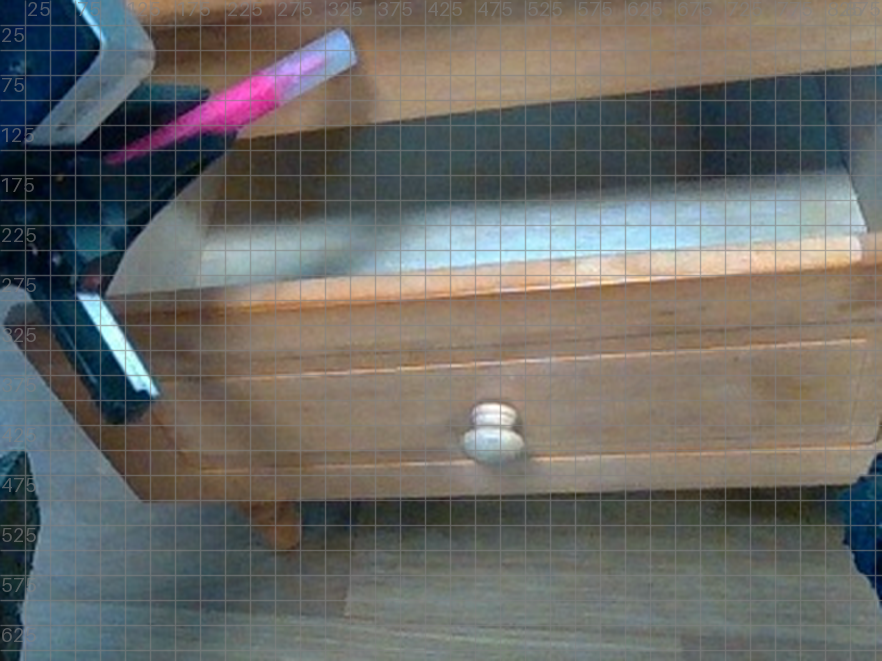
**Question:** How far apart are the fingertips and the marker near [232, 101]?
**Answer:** 24.6 centimetres

